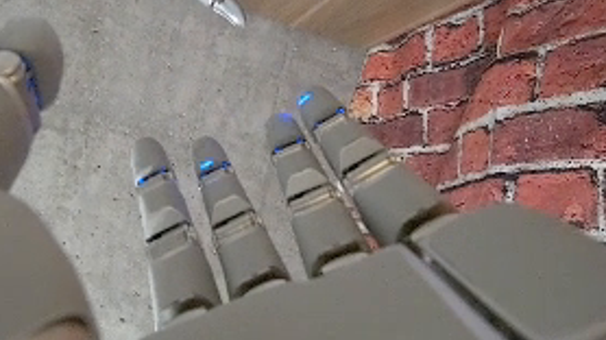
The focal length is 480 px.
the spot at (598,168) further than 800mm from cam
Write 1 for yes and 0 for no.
0
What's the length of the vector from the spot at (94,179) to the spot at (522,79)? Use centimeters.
About 65cm.
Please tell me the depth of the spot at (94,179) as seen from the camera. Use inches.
About 31in.
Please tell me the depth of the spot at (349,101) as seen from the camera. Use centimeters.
About 102cm.
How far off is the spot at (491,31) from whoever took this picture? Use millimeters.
About 782mm.
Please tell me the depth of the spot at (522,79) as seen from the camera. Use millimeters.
About 635mm.
